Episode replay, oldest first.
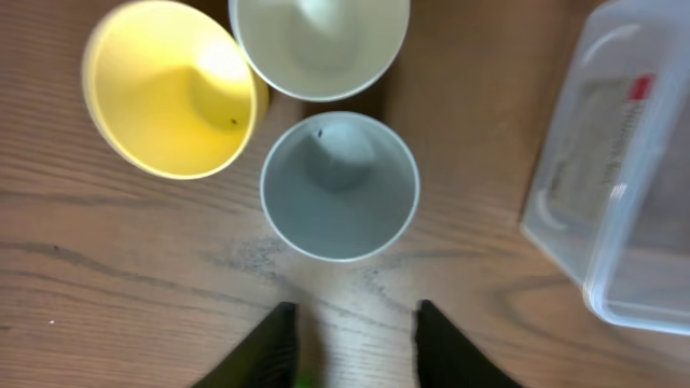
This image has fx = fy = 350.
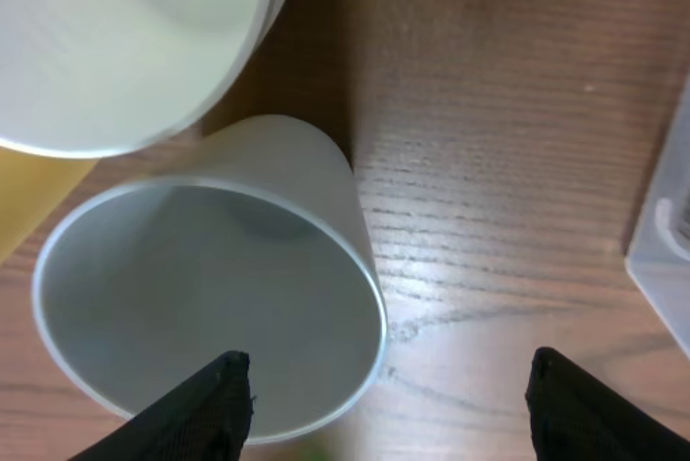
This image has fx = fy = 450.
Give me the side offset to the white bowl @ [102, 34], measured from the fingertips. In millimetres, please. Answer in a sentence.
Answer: The sideways correction needed to align the end effector with the white bowl @ [102, 34] is 68 mm left.
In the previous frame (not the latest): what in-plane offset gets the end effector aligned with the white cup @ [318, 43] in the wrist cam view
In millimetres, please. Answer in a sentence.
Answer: To aim the arm at the white cup @ [318, 43], jog it 19 mm left and 60 mm up.
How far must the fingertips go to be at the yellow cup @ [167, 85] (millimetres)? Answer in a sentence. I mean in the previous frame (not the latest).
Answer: Distance from the claw tips to the yellow cup @ [167, 85] is estimated at 188 mm.
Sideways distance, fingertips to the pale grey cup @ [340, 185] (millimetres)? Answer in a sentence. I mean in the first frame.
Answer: For the fingers to line up with the pale grey cup @ [340, 185], the hand should shift 5 mm left.
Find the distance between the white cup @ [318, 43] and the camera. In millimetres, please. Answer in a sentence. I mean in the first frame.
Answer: Seen from the camera, the white cup @ [318, 43] lies at a depth of 230 mm.
